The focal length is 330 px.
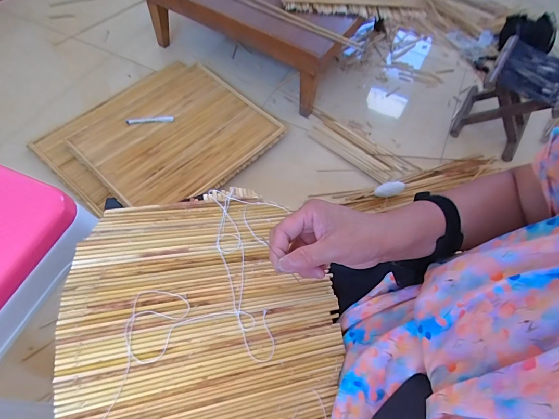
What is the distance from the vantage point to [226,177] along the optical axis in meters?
0.862

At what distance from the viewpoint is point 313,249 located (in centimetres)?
29.0

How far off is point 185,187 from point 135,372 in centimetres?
57.0

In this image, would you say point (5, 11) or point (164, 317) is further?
point (5, 11)

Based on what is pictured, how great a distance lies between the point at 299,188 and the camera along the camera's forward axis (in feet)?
2.973

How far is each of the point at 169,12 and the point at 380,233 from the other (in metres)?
1.022

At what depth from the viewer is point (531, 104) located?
3.083 feet

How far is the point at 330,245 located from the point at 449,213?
0.147 meters

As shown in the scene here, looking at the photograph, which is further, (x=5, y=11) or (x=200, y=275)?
(x=5, y=11)

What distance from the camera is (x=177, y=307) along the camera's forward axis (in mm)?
342

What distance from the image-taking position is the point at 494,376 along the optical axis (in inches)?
8.29

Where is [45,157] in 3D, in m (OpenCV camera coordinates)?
(-0.628, -0.140, 0.880)

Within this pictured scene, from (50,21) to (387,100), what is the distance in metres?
1.210

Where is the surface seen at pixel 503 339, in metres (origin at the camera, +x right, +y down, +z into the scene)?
(0.154, 0.089, 0.225)

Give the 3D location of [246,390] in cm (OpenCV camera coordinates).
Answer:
(-3.3, 18.1, 32.7)

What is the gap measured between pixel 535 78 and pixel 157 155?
1.090 meters

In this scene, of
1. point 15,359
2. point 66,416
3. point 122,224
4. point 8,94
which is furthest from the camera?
point 8,94

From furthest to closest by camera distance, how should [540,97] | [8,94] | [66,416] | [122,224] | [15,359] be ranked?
[8,94] → [540,97] → [15,359] → [122,224] → [66,416]

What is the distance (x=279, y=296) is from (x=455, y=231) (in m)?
0.203

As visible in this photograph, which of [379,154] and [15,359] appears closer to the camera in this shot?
[15,359]

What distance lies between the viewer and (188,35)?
3.477 feet

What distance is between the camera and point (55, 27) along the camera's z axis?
114.3cm

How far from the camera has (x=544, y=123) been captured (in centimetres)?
104.9
